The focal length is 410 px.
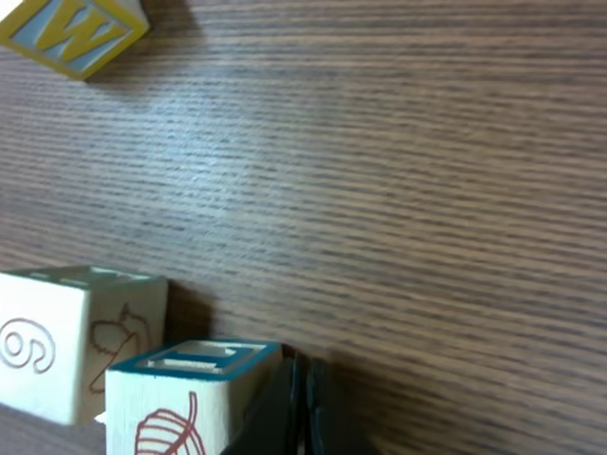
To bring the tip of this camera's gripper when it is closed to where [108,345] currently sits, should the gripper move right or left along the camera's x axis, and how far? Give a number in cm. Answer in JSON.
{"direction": "left", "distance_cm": 4.4}

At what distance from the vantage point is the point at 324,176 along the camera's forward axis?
102 millimetres

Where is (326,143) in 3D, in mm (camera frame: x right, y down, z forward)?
(6, -21, 102)

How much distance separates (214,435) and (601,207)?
0.292 feet

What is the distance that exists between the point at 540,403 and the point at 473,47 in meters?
0.08

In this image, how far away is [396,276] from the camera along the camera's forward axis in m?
0.10

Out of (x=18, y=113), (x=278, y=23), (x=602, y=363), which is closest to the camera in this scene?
(x=602, y=363)

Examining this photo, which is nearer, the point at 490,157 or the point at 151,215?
the point at 490,157

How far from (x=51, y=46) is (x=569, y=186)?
13.2 cm

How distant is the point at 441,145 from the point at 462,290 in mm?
33

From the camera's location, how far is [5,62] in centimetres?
13.7

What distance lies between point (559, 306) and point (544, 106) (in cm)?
4.3

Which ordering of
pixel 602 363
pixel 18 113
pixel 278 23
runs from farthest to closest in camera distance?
pixel 18 113, pixel 278 23, pixel 602 363

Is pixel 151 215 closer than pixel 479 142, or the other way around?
pixel 479 142

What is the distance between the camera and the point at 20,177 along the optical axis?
134mm

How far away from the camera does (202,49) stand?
0.374ft

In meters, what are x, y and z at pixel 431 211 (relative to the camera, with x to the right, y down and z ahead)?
(0.029, -0.004, 0.094)

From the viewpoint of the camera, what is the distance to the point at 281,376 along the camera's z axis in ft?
0.26

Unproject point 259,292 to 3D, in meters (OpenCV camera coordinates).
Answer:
(-0.011, 0.017, 0.107)

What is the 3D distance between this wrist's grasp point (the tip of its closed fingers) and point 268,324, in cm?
1.7

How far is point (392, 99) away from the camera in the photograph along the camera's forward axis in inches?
3.85

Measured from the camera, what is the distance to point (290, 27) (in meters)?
0.11

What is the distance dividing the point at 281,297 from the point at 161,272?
0.04 m

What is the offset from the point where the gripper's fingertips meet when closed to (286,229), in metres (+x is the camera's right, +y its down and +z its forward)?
(-0.004, -0.034, 0.010)

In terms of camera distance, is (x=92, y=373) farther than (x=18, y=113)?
No

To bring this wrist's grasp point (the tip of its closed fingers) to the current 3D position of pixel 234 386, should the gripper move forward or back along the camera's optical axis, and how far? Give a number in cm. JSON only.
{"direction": "back", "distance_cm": 1.7}

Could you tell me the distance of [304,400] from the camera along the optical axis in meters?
0.09
